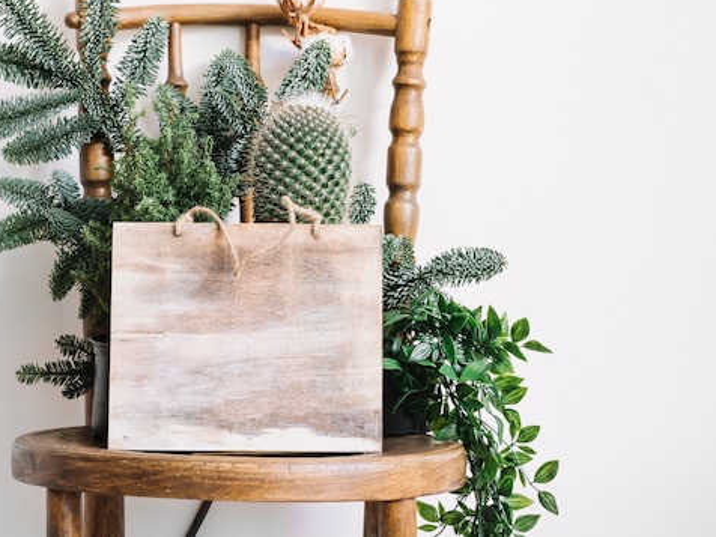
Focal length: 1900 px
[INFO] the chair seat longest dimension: 1.1 feet
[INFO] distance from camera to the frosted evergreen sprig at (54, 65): 5.6 feet
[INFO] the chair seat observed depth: 4.7 feet
